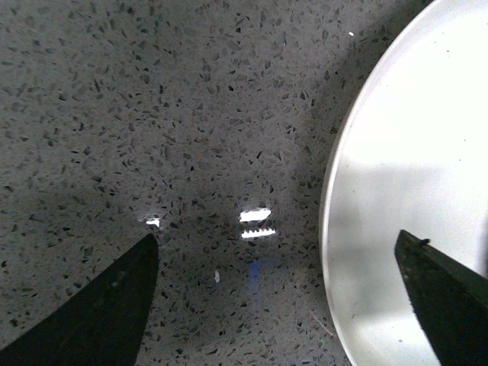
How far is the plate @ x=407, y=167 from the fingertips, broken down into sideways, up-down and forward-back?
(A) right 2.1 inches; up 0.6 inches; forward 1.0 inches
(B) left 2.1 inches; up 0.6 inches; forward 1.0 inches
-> (A)
